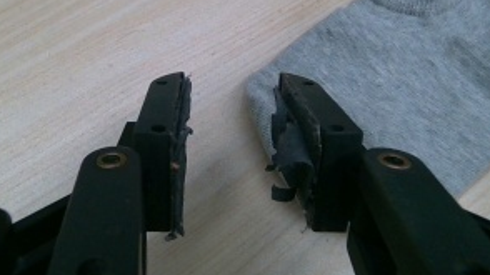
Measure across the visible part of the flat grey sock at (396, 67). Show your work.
Actual size ~ 8.2 cm
Endpoints: (347, 5), (481, 176)
Size in pixels = sqrt((481 - 347)**2 + (176 - 5)**2) = 217 px
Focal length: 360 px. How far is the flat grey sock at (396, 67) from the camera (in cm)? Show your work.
Depth = focal length * actual size / size in pixels = 360 * 8.2 / 217 = 13.6 cm
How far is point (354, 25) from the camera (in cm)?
15.2
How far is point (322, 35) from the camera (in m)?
0.150
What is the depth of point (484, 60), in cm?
14.9
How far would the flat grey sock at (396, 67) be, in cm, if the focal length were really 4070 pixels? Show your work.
Depth = focal length * actual size / size in pixels = 4070 * 8.2 / 217 = 153.8 cm
